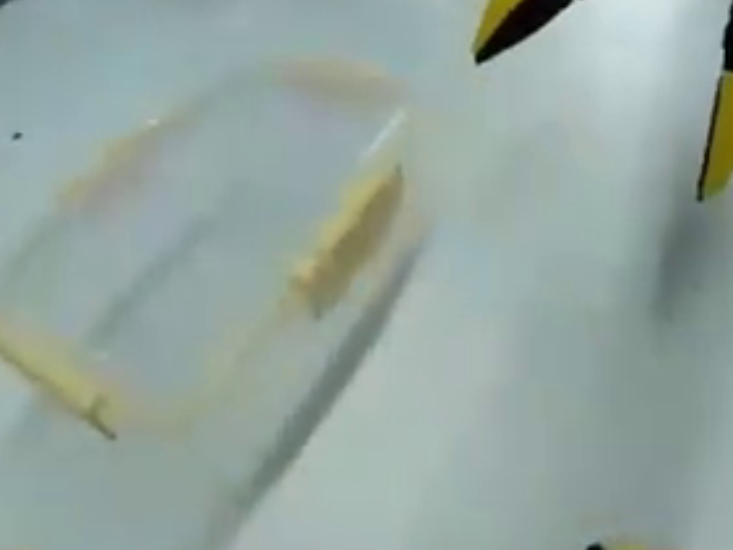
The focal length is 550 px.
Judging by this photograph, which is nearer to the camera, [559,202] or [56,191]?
[559,202]

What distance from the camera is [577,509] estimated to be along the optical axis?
0.170m

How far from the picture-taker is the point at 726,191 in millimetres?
283

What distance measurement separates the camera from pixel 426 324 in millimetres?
228

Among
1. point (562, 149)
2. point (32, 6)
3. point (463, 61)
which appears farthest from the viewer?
point (32, 6)

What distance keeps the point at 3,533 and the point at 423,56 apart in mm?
404

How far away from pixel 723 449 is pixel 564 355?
0.261 feet

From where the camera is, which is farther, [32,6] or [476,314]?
[32,6]

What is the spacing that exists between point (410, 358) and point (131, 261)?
0.149 metres

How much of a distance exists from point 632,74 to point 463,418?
0.332 metres

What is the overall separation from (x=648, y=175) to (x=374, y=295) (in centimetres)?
18.4

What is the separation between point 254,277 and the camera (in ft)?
0.824

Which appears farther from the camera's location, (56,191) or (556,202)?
(56,191)

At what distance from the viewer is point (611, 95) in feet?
1.175

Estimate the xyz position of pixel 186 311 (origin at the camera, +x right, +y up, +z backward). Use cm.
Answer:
(-8.1, -1.6, -24.0)

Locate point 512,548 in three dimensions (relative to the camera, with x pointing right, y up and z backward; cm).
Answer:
(5.0, -8.9, -16.3)

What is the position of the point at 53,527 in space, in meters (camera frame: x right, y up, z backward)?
(-0.116, -0.095, -0.168)

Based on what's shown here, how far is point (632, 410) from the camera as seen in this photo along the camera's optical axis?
195 millimetres

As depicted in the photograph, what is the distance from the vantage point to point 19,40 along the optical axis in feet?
1.885

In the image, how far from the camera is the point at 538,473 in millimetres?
181

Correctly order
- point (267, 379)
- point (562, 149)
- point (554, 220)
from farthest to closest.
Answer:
1. point (562, 149)
2. point (554, 220)
3. point (267, 379)

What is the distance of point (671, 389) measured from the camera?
19.9cm

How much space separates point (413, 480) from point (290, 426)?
50 millimetres
